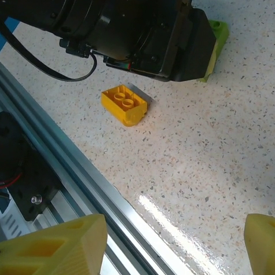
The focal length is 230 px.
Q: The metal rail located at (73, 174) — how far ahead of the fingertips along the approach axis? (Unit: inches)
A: About 7.3 in.
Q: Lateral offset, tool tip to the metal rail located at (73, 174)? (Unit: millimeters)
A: 135 mm left.
